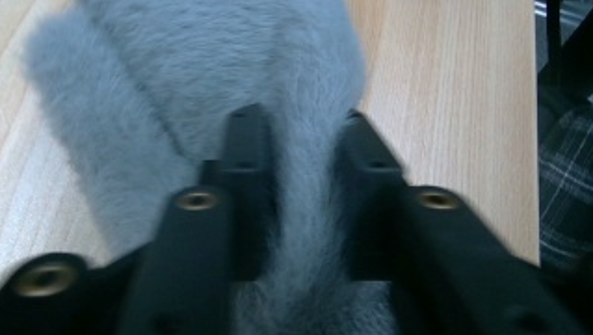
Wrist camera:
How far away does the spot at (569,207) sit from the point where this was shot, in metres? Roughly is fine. 0.29m
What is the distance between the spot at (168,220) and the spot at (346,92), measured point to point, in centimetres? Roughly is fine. 7cm
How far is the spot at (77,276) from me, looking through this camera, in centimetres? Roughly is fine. 6cm
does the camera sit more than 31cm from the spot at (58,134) no
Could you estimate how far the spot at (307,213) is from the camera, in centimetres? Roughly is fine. 10cm
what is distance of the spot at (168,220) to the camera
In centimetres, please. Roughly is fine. 7cm
